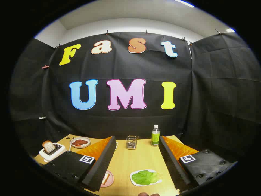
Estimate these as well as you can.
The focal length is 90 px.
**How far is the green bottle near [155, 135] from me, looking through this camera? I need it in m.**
0.566

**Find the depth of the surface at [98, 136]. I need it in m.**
0.774

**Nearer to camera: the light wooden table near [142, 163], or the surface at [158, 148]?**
light wooden table near [142, 163]

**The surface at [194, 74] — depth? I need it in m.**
0.812

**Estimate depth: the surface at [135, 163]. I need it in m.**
0.385

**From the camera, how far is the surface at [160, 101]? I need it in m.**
0.802

